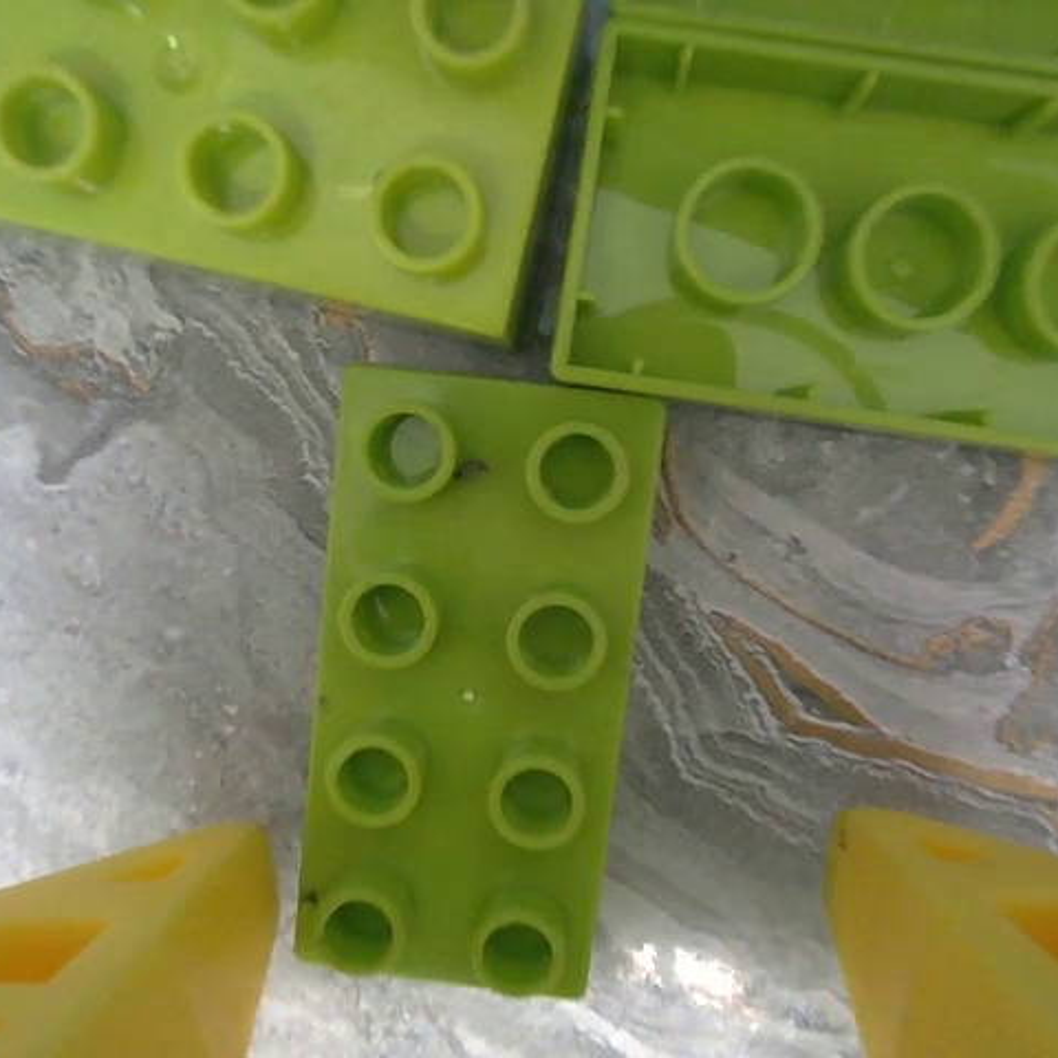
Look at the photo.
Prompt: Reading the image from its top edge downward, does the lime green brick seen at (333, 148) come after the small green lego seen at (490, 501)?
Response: no

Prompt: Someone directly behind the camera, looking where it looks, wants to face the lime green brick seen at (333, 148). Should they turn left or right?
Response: left

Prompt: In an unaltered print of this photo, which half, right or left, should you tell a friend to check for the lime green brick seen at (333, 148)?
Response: left

